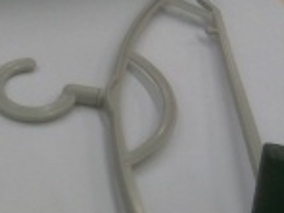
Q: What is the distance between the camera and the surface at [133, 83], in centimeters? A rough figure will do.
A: 33
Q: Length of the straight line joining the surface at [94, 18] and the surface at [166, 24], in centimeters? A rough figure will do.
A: 7
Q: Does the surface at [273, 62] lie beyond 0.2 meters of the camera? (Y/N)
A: Y.
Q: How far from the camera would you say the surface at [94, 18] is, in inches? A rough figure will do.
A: 15
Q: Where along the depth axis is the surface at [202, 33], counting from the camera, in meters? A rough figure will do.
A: 0.41
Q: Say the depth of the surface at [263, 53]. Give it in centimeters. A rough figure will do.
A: 41
